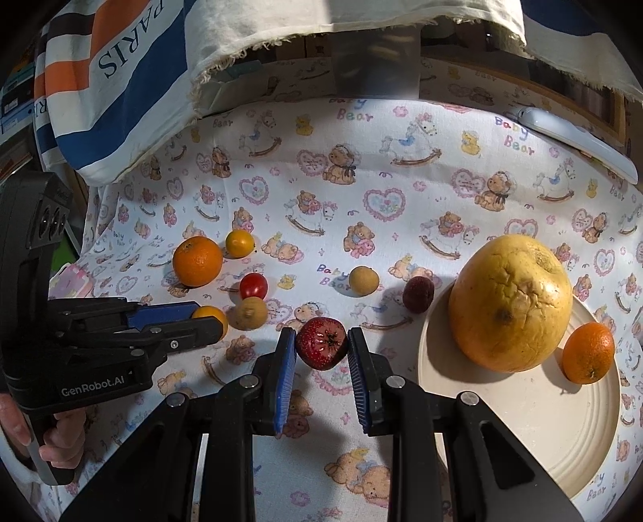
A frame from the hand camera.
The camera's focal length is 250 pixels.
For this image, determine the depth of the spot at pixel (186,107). ~134 mm
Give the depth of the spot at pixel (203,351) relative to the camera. ~164 mm
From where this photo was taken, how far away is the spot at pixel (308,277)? ~220 mm
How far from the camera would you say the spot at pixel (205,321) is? ~141 mm
